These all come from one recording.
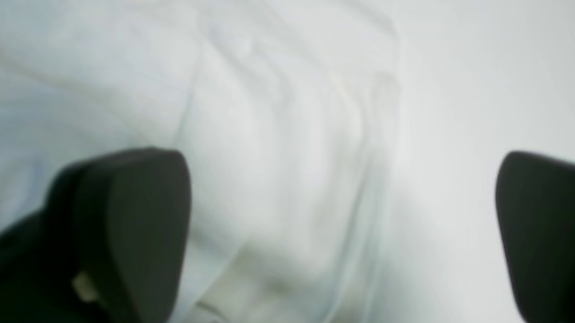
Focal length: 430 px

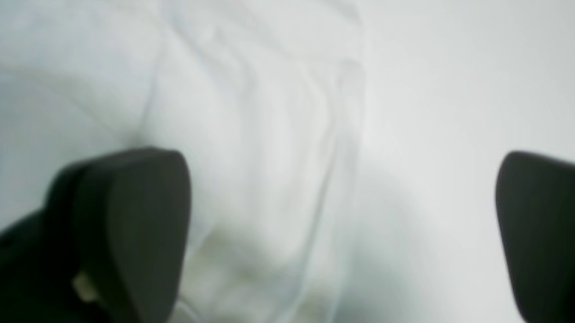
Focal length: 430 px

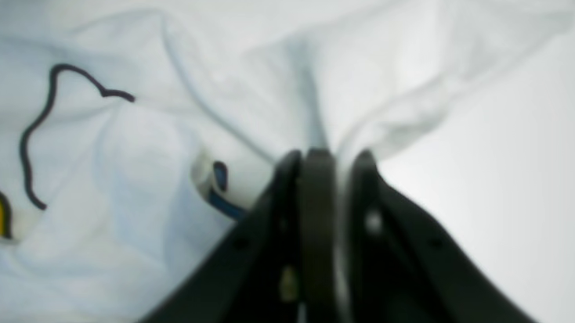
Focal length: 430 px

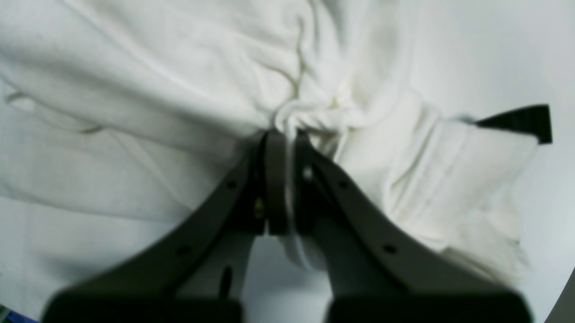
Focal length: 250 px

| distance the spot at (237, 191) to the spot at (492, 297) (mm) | 66 |
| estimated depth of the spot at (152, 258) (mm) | 54 |
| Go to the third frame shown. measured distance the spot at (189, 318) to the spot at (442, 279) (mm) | 41 |
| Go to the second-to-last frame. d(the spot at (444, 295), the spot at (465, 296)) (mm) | 3 |
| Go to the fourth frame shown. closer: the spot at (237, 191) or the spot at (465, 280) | spot at (465, 280) |
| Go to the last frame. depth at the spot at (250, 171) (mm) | 94 |
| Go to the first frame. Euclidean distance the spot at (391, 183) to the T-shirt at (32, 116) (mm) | 158 |
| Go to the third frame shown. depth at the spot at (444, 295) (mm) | 65 |
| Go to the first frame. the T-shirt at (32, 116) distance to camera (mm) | 188 |
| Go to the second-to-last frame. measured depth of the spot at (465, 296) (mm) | 64 |
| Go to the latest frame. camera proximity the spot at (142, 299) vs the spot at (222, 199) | spot at (142, 299) |
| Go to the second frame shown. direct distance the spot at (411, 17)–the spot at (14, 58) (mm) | 181 |
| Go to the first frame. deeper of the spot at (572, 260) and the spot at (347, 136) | spot at (347, 136) |
